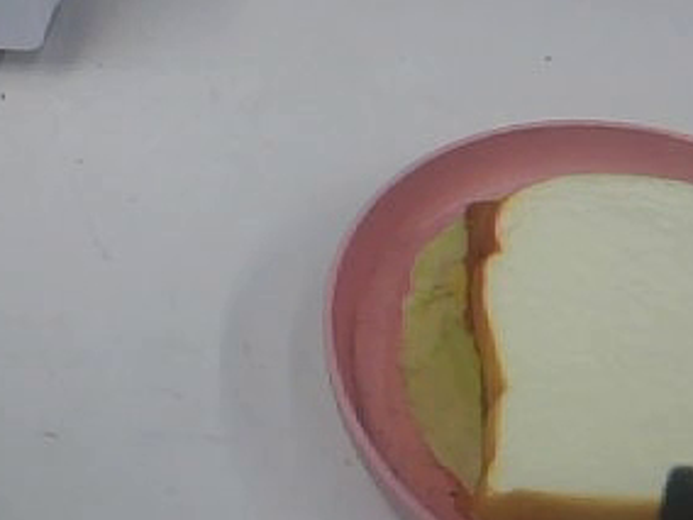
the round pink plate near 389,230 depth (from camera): 0.45 m
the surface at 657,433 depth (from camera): 0.37 m
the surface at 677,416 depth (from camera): 0.37 m
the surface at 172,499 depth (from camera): 0.40 m
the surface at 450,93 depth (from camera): 0.54 m
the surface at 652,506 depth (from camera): 0.35 m
